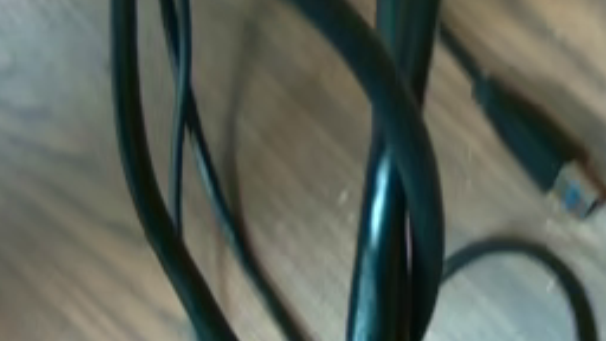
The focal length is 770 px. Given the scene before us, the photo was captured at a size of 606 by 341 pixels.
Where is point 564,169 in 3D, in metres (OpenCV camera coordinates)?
(0.073, 0.000, 0.206)

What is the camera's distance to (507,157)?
218mm

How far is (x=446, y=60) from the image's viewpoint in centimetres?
23.0

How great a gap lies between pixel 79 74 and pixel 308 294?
0.466 feet

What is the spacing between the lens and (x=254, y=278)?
0.272 meters

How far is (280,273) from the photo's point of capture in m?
0.266

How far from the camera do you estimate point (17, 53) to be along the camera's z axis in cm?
35.3

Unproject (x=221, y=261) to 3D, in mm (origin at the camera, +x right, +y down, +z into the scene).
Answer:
(-28, 32, 282)

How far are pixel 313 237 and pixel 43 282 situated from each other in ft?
0.464

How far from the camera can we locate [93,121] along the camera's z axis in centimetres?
32.3

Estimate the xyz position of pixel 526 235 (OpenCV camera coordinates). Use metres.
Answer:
(0.064, 0.018, 0.214)

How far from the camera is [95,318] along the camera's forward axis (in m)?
0.320

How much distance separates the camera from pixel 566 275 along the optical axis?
0.679ft

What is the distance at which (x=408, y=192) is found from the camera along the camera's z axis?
0.086 meters
